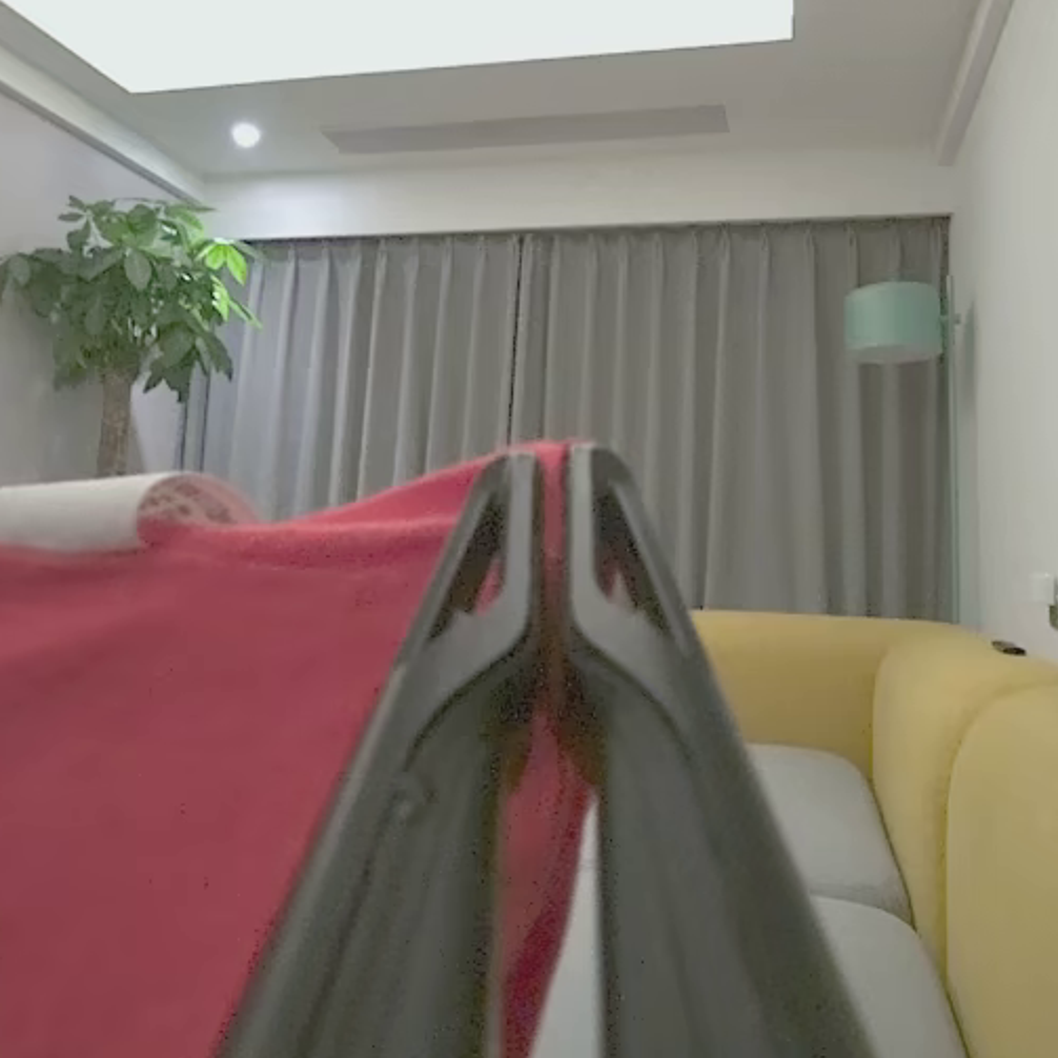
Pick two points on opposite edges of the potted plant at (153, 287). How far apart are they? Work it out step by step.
Physical size ≈ 67.6 cm
Edges: (55, 369), (214, 237)
Size in the image = √((214 - 55)² + (369 - 237)²) = 207 px
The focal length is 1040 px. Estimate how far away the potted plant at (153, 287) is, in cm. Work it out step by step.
Distance = focal length · physical size / size in the image = 1040 · 67.6 / 207 = 339.6 cm
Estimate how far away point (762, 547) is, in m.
3.63
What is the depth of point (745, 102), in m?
3.47
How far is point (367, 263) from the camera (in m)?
4.16
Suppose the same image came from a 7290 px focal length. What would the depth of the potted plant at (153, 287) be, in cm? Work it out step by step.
Distance = focal length · physical size / size in the image = 7290 · 67.6 / 207 = 2380.7 cm
